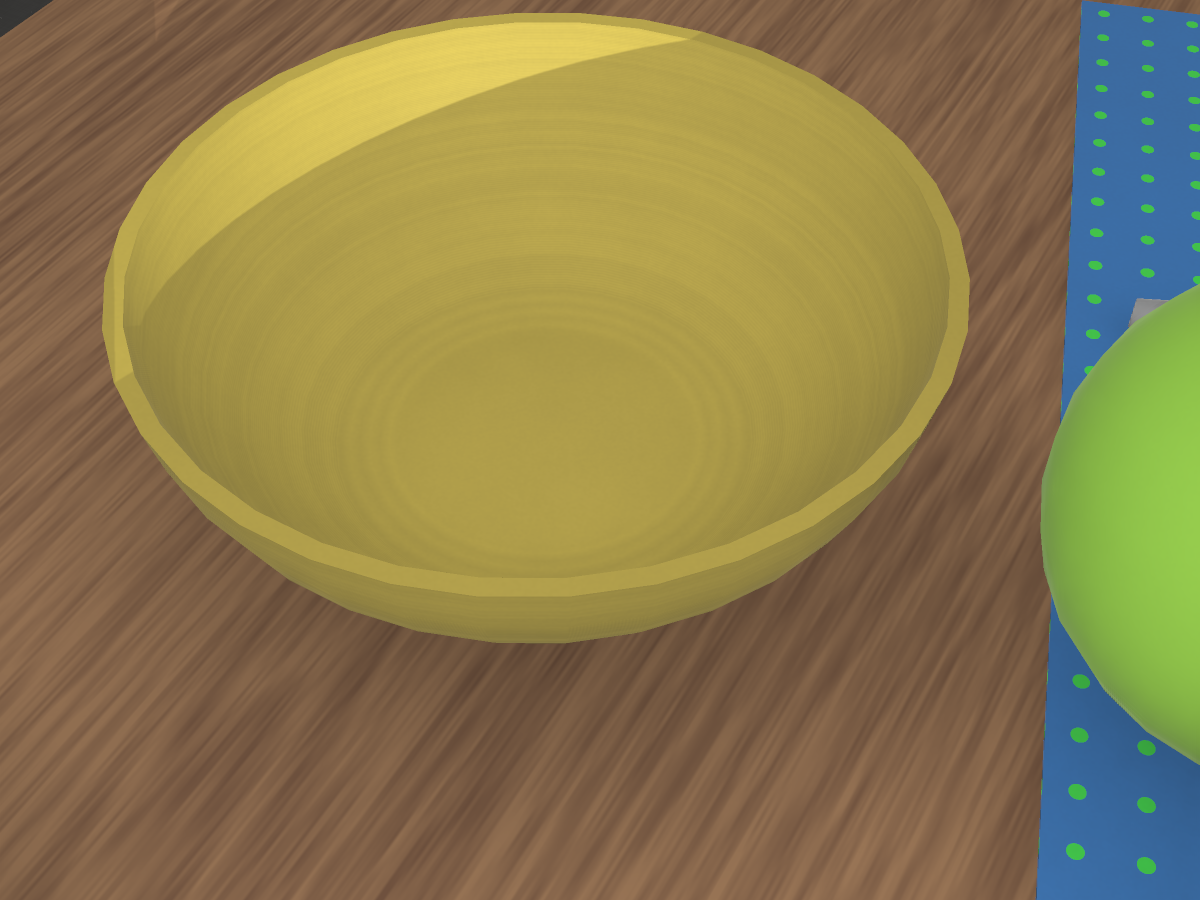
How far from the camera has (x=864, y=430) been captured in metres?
0.254

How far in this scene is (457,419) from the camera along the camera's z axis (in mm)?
280

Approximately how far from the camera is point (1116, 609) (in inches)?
8.24

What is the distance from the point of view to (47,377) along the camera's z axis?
0.960ft

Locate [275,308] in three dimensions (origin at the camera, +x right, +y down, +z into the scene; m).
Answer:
(-0.056, -0.025, 0.280)

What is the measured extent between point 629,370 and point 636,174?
0.127 feet

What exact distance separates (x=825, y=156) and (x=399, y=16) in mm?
134

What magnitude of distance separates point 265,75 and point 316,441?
11.8 cm

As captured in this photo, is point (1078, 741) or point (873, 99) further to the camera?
point (873, 99)

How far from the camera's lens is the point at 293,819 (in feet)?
0.764

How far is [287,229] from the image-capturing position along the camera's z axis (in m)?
0.284

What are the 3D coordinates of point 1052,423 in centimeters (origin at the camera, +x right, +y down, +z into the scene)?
(8.0, -0.5, 28.5)

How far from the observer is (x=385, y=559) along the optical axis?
255mm

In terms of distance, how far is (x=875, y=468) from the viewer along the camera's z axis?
218mm

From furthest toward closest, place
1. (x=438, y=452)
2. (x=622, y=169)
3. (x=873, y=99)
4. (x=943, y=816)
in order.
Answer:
(x=873, y=99)
(x=622, y=169)
(x=438, y=452)
(x=943, y=816)

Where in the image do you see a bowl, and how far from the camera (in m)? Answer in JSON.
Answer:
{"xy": [536, 322], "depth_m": 0.296}

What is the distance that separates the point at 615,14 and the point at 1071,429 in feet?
0.613

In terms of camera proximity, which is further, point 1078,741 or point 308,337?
point 308,337
